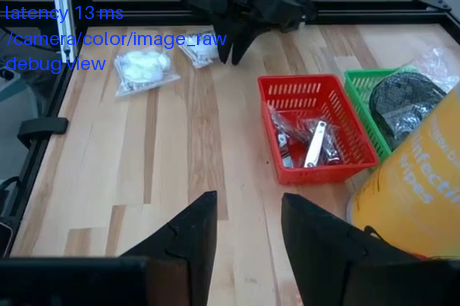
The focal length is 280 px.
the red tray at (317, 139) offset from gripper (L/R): Right 4.4 inches
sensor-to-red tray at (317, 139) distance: 14.3 inches
